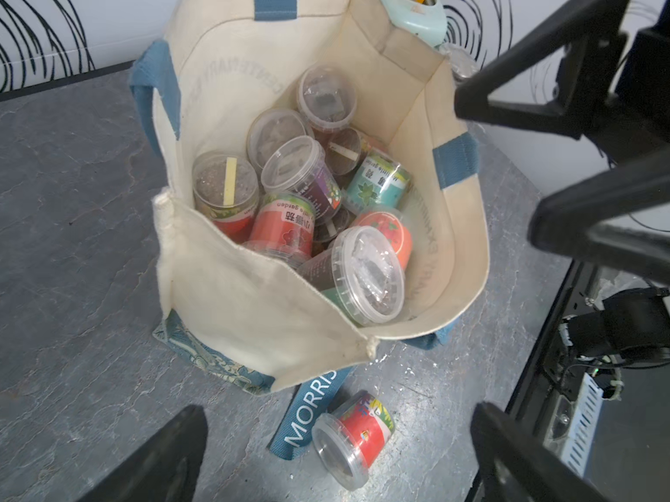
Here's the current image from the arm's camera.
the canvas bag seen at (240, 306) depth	17.3 centimetres
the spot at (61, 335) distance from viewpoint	28.6 centimetres
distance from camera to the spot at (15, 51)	36.8 centimetres
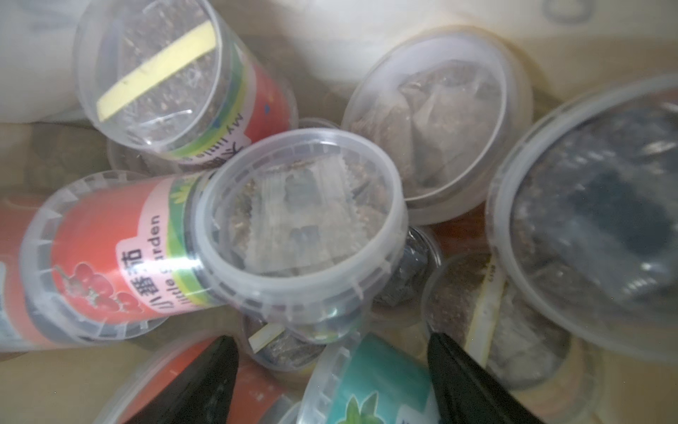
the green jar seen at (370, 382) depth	9.6 centimetres
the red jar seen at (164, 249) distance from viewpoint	8.0 centimetres
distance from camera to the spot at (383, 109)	11.1 centimetres
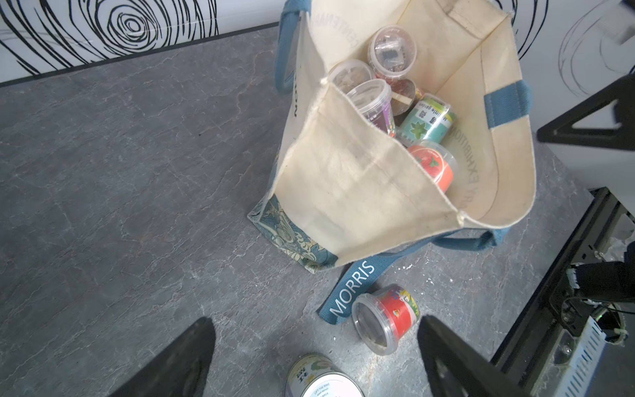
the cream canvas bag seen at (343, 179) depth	16.7 centimetres
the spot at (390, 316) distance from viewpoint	26.5 centimetres
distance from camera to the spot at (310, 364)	25.4 centimetres
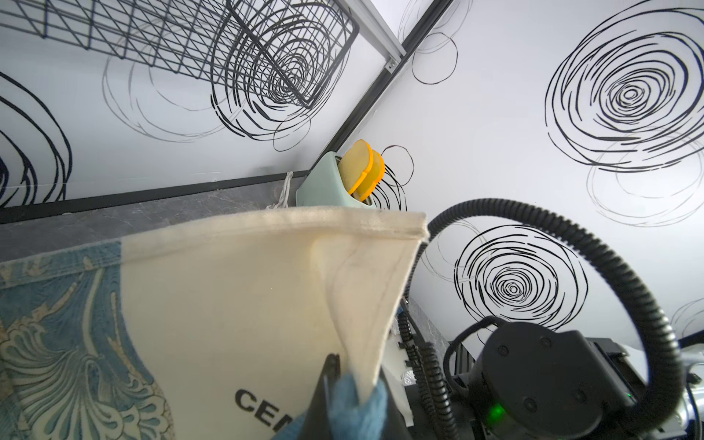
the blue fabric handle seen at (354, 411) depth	6.5 centimetres
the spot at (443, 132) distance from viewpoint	69.6 centimetres
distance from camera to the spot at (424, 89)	69.3 centimetres
